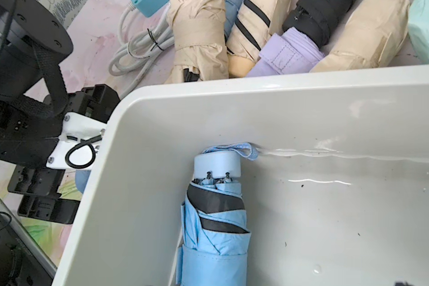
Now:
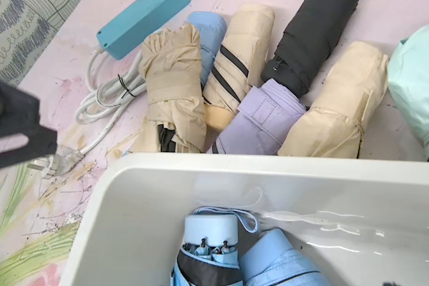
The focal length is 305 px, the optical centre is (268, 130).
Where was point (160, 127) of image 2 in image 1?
[186, 71]
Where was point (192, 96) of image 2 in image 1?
[215, 43]
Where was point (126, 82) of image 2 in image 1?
[155, 35]
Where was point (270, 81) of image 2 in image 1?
[291, 29]
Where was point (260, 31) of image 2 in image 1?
out of view
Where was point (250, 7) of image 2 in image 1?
out of view
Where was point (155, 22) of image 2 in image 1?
out of view
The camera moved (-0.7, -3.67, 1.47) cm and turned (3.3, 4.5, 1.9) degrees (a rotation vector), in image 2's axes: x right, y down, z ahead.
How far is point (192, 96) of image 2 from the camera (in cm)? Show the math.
Same point in image 1: (215, 43)
Lens distortion: small, but non-square pixels can throw off triangulation
Depth ≈ 34.4 cm
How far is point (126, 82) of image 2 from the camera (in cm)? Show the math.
Same point in image 1: (155, 35)
Lens distortion: small, but non-square pixels can throw off triangulation
Depth ≈ 43.8 cm
